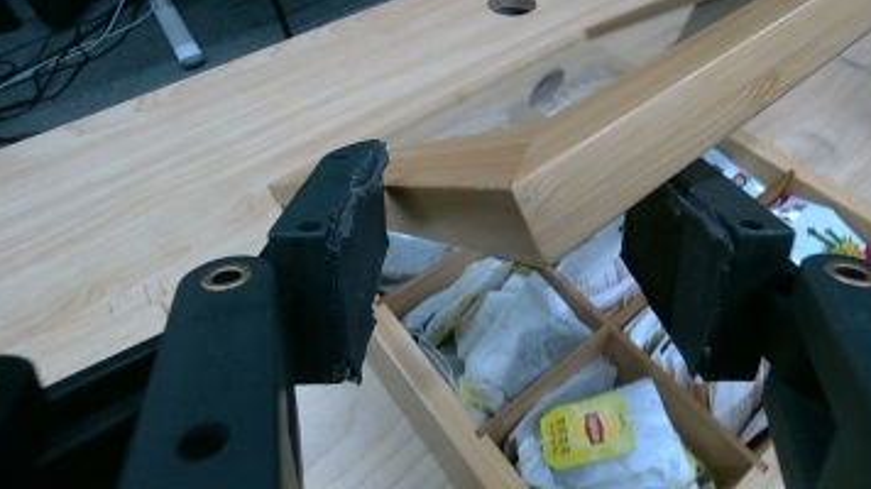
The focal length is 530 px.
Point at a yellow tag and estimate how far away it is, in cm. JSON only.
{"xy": [585, 429], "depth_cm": 19.5}
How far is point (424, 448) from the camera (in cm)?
25.7
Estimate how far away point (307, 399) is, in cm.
27.4
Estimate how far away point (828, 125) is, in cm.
41.0
